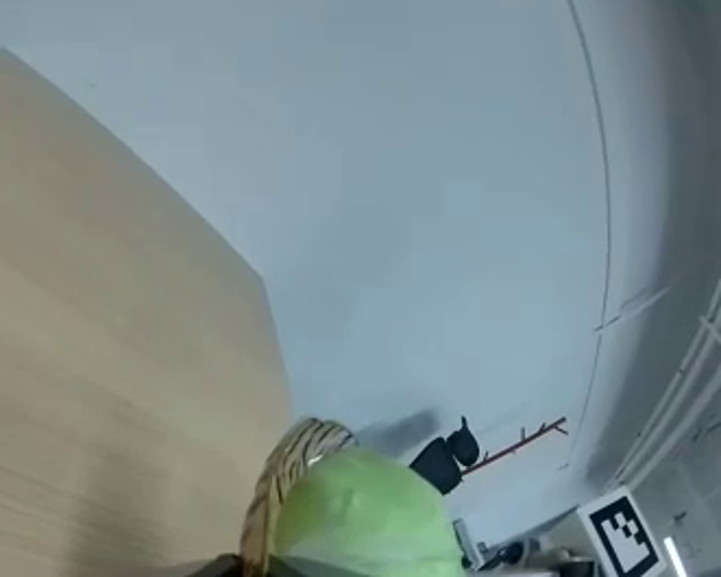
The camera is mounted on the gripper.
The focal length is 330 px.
As for point x=340, y=388 and point x=419, y=412, the farther away is point x=419, y=412.
Along the camera's viewing axis, point x=489, y=299 is 1.5 metres out.
The estimated depth of point x=421, y=308 from the camera is 1.4 metres.
In terms of distance to the camera, between point x=188, y=264 and point x=360, y=151 the larger belongs to point x=360, y=151.
Point x=192, y=170 is at a depth of 0.9 metres.
